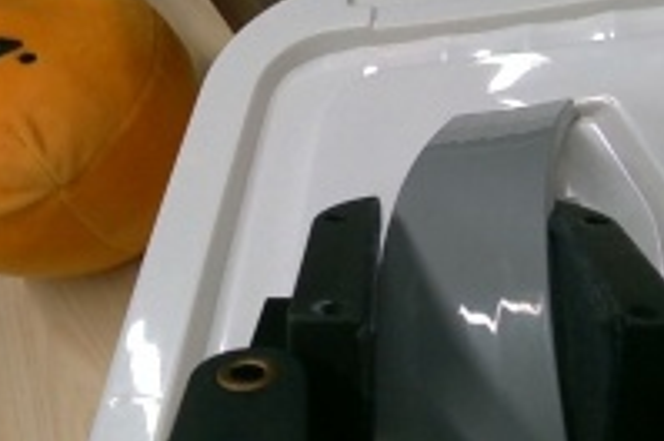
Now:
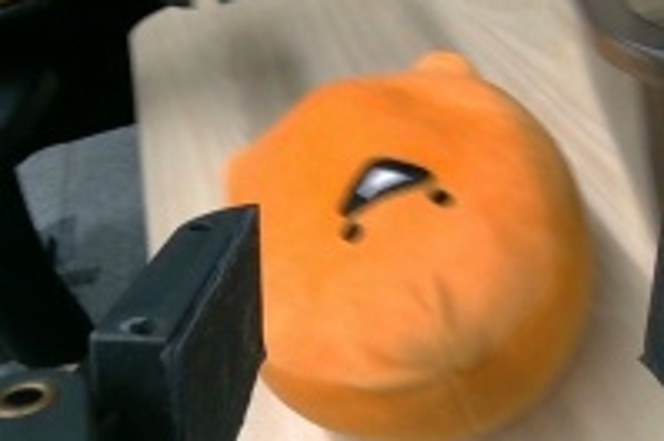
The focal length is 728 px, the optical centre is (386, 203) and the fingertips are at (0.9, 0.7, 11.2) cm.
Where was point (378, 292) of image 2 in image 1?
out of view
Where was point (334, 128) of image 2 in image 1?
out of view
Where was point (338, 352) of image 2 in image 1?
out of view
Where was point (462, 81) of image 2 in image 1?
out of view
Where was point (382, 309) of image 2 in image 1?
out of view
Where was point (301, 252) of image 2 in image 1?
out of view
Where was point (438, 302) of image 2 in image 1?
[28, 133]
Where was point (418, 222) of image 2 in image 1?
[7, 78]
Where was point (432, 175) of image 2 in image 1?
[19, 43]
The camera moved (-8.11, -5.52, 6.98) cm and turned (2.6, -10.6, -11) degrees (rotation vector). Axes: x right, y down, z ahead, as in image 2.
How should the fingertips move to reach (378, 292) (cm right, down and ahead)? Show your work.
Same point in image 1: out of view, so can't triangulate
Depth by eye: about 19.4 cm
Right of the camera = (x - centre x) * depth / focal length = (378 - 386) * 19.4 / 728 = -0.2 cm
Down from the camera = (y - centre y) * depth / focal length = (292 - 203) * 19.4 / 728 = 2.4 cm
Offset = (right, down, depth) - fingertips = (-0.2, 2.4, 19.4) - (0.9, 0.7, 11.2) = (-1.1, 1.7, 8.2) cm
Is that point where the fingertips would close? no
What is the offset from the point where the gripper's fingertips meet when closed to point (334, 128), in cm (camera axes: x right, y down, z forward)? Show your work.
Same point in image 1: out of view, so can't triangulate
Depth by eye: about 22.8 cm
Right of the camera = (x - centre x) * depth / focal length = (334 - 386) * 22.8 / 728 = -1.6 cm
Down from the camera = (y - centre y) * depth / focal length = (128 - 203) * 22.8 / 728 = -2.3 cm
Offset = (right, down, depth) - fingertips = (-1.6, -2.3, 22.8) - (0.9, 0.7, 11.2) = (-2.5, -3.0, 11.6) cm
Is that point where the fingertips would close? no
